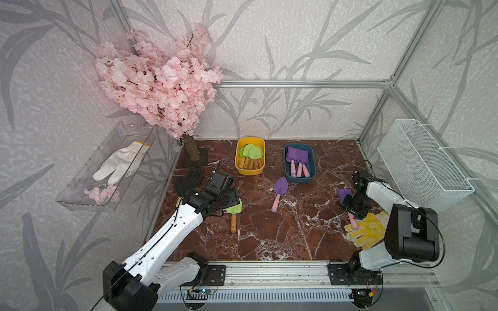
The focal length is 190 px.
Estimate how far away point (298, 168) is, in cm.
105.7
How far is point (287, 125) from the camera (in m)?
1.205
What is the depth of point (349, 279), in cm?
72.8
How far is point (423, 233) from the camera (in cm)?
48.0
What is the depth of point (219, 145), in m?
1.212
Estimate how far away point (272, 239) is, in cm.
84.1
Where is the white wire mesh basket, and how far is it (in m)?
(419, 176), 0.797 m
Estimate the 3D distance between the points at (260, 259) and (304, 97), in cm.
83.3
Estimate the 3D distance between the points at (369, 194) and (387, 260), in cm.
20.2
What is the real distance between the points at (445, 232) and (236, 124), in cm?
108.0
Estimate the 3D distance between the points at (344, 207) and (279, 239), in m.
0.311
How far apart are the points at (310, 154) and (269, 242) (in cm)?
53.6
